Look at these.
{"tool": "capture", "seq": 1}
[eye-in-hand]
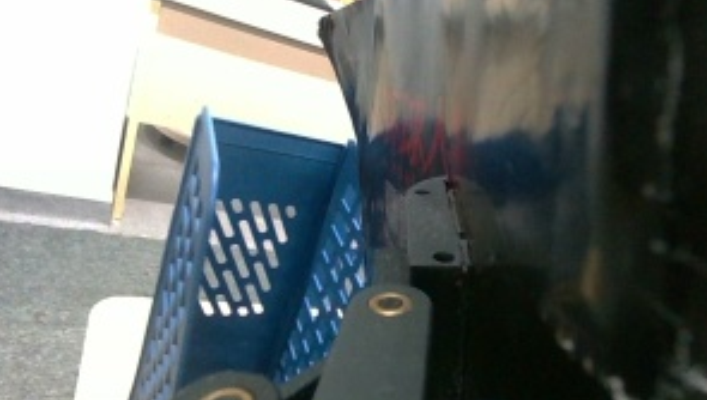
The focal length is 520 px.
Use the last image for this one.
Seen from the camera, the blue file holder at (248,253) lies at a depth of 32.7 centimetres.
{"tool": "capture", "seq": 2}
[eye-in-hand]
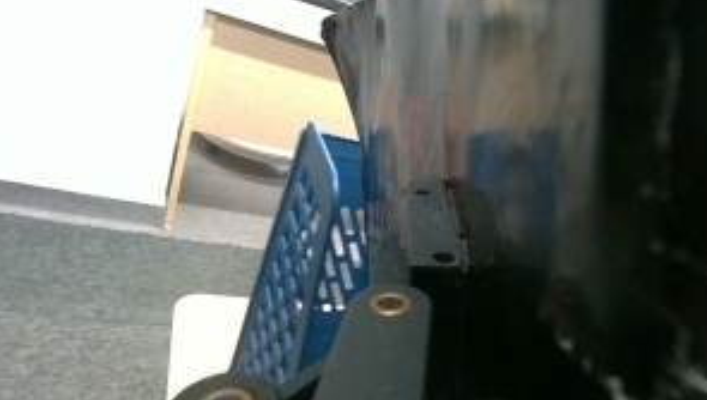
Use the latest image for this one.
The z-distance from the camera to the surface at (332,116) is 166.1 centimetres.
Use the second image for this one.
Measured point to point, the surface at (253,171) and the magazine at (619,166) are 224.7 centimetres apart.
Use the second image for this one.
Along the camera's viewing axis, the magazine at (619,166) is 4.7 centimetres out.
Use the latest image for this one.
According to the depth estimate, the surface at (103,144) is 158.2 centimetres from the camera.
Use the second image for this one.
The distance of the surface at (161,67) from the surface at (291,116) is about 38.2 centimetres.
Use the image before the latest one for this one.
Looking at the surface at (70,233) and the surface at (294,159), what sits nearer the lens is the surface at (294,159).
